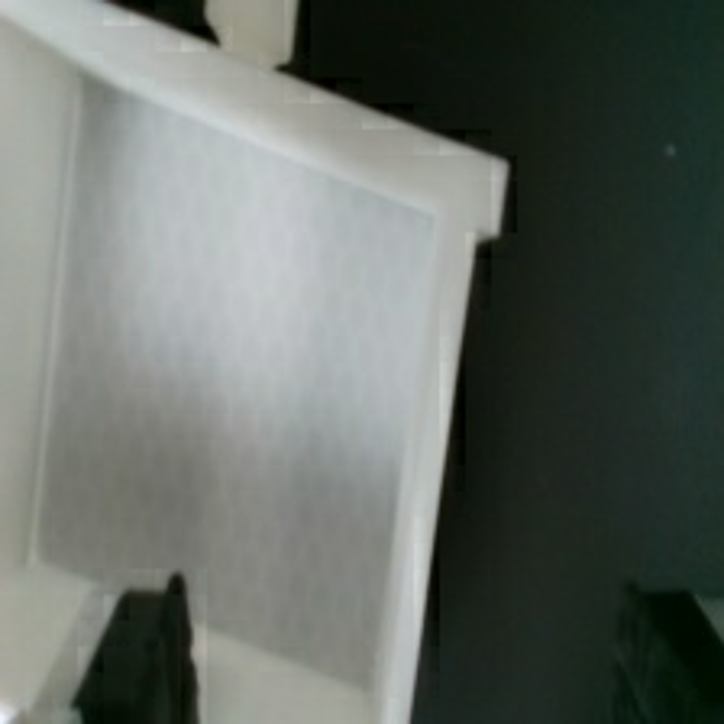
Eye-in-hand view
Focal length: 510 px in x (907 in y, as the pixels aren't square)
Please estimate how far the spot at (357, 489) lies from the spot at (211, 169). [mm] Answer: 63
What's the range from the camera to the spot at (292, 308) (mm)? Answer: 138
depth of the spot at (357, 489)
[mm] Answer: 140
How far away from the viewer does the spot at (534, 292) sit (mm)? Answer: 138
